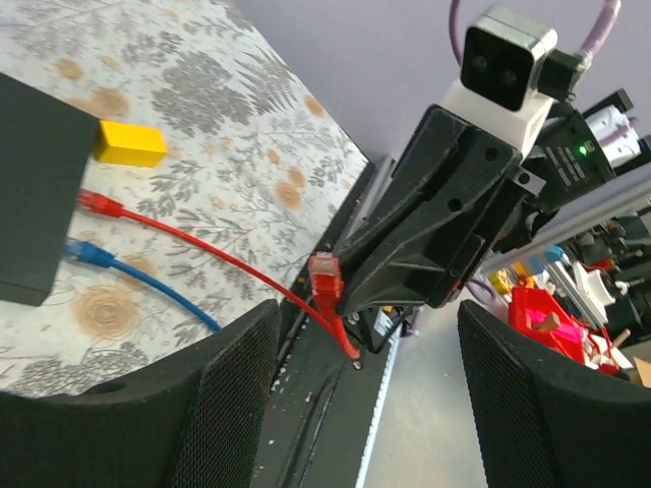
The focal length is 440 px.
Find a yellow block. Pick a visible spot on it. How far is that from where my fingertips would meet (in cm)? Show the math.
Where the fingertips would meet: at (370, 303), depth ≈ 14.9 cm
Yellow block: at (130, 144), depth ≈ 36.3 cm
Forward = object depth − fingertip depth = 36.3 − 14.9 = 21.4 cm
Right of the fingertips ≈ -20.4 cm
Down from the fingertips ≈ -10.6 cm
Distance = √(forward² + right² + down²) = √(21.4² + (-20.4)² + (-10.6)²) = 31.4 cm
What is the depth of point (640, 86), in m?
0.648
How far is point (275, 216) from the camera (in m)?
0.496
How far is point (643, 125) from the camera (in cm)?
67.9
